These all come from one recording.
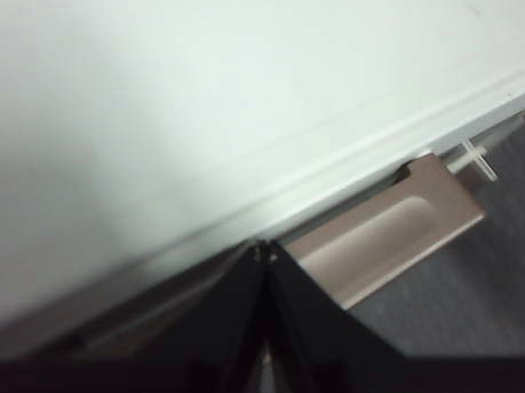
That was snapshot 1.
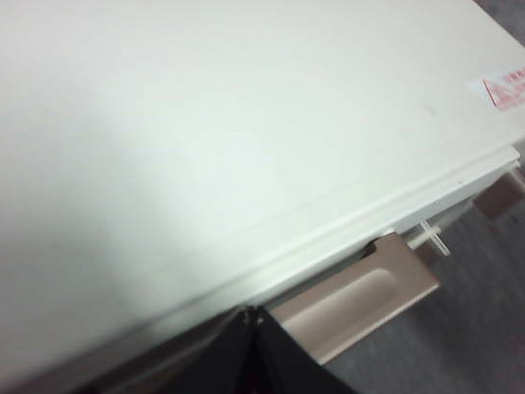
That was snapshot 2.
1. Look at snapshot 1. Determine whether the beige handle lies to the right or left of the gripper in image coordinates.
right
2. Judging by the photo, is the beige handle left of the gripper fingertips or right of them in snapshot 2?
right
